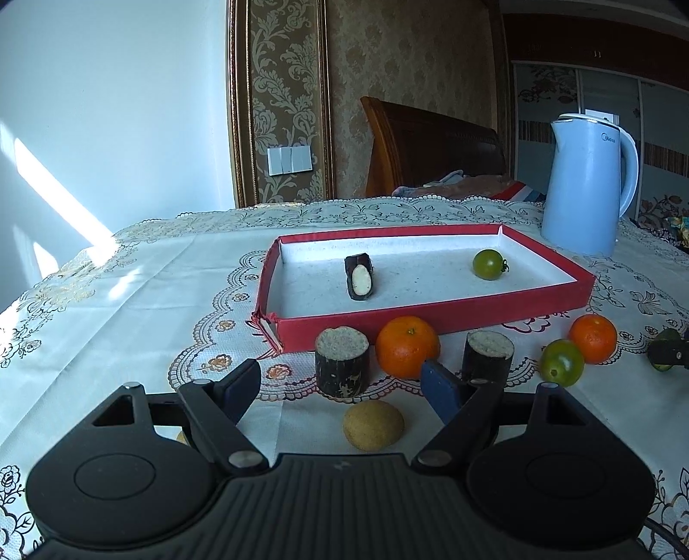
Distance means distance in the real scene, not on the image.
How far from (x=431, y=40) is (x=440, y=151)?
75.5 centimetres

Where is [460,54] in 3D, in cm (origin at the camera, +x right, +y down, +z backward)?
(84.9, -164.4, -172.9)

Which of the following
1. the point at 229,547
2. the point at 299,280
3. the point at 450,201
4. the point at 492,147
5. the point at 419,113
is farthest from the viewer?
the point at 492,147

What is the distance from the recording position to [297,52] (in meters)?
0.872

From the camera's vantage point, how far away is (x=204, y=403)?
3.22 inches

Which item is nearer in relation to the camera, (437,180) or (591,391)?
(591,391)

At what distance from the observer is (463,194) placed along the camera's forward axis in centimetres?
132.6

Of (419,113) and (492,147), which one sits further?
(492,147)

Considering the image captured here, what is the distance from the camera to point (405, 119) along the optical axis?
1.337 metres

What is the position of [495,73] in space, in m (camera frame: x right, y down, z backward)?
(1.381, -1.907, -2.165)

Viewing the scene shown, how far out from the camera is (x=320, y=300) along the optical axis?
0.994 feet

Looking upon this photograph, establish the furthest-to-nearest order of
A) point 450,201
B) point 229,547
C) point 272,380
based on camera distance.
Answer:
point 450,201, point 272,380, point 229,547

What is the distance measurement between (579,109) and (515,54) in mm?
949

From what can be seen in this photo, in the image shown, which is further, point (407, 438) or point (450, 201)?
point (450, 201)

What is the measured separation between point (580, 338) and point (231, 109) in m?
0.943

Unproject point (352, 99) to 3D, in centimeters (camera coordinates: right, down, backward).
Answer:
(4.8, -77.4, -117.3)

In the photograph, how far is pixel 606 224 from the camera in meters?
0.388

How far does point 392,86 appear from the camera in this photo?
133.0 centimetres

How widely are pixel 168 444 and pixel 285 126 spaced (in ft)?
3.452

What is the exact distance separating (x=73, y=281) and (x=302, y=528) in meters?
0.523

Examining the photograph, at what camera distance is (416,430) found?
0.165 m

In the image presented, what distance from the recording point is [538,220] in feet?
1.946

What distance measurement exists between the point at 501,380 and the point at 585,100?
12.567 feet
